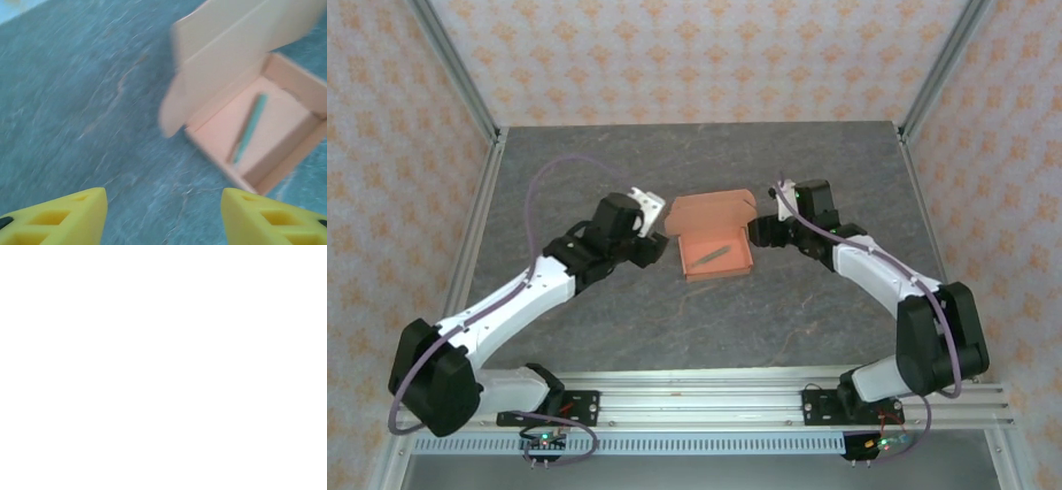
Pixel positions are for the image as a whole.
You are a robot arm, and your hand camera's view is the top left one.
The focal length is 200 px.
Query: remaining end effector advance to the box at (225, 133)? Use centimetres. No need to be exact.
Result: 17
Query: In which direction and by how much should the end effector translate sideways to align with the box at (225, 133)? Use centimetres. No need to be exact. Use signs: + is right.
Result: 8
